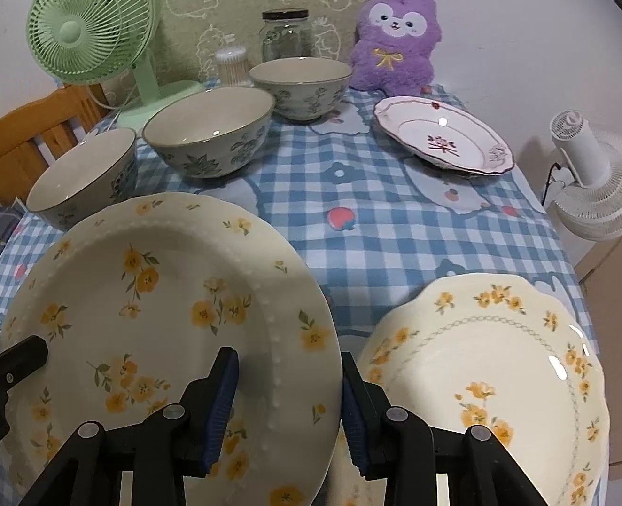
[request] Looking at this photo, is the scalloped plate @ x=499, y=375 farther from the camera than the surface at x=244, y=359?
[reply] yes
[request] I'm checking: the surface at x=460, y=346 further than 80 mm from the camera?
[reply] yes
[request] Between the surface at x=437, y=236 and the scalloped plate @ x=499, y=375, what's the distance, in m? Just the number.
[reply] 0.123
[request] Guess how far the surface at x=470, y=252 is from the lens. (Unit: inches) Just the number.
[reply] 8.6
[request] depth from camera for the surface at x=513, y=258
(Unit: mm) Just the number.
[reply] 218
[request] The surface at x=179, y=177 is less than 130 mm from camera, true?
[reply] no
